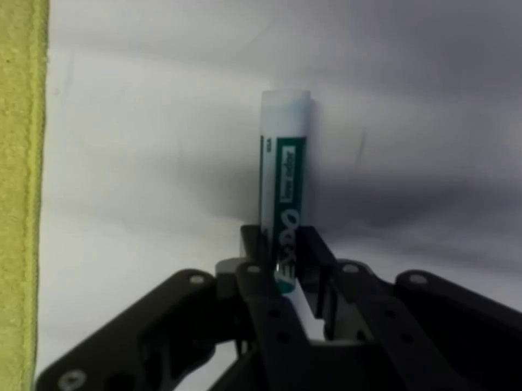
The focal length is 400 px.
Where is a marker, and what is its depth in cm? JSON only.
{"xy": [286, 102], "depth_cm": 15.2}
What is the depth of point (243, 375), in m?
0.086
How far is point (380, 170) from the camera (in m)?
0.173
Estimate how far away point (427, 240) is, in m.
0.180
